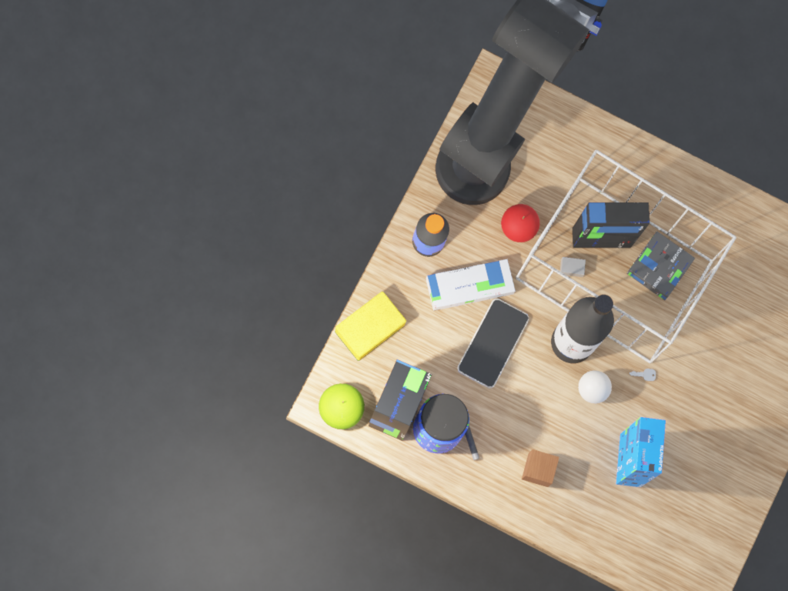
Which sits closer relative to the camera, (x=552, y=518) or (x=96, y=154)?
(x=552, y=518)

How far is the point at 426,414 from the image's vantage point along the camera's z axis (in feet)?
10.616

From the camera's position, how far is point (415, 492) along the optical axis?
402.6 centimetres

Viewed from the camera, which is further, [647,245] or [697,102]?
[697,102]

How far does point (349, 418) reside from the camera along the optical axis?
329.3cm

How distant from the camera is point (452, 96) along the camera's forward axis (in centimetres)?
422.9

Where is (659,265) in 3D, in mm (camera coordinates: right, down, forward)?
(465, -53, 3432)

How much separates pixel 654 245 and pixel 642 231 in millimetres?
94

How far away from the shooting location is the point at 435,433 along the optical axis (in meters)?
3.230

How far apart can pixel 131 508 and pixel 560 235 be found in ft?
3.638

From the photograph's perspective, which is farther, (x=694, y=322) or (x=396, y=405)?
(x=694, y=322)

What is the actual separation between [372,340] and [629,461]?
0.480 meters

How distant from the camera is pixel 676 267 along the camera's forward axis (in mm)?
3434

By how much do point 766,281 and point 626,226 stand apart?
12.58 inches

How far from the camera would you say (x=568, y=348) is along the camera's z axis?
3324 millimetres

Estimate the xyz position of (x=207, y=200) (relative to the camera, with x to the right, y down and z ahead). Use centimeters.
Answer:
(-39.3, -20.0, 413.3)

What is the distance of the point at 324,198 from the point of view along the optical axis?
415.4 centimetres
